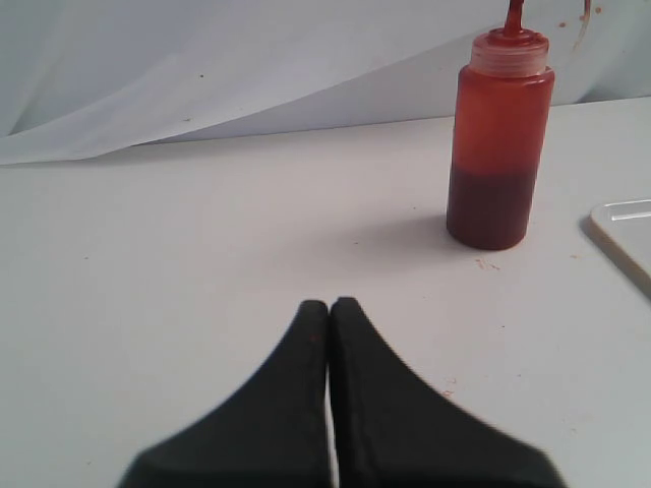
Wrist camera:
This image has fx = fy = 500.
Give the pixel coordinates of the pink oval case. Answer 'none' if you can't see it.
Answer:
none
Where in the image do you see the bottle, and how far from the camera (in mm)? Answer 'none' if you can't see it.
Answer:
[500, 151], 406 millimeters
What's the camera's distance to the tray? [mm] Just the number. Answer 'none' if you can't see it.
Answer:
459
